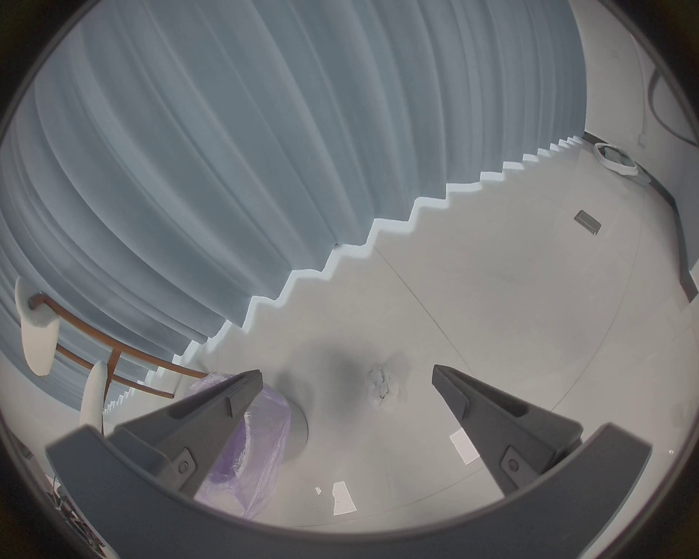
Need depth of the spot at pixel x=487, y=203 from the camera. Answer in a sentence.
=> Looking through the camera, the spot at pixel x=487, y=203 is about 64.0 centimeters away.
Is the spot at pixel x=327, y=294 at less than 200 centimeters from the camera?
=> yes
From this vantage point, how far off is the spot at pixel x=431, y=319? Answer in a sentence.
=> Relative to the camera, the spot at pixel x=431, y=319 sits at a depth of 48.5 centimeters.
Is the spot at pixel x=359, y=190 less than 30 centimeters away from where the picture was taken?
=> no
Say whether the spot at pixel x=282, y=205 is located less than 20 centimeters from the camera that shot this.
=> no
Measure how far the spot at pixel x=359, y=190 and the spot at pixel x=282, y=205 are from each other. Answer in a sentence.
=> The vector from the spot at pixel x=359, y=190 to the spot at pixel x=282, y=205 has a length of 26.6 centimeters.
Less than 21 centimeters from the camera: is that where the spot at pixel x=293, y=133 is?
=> no
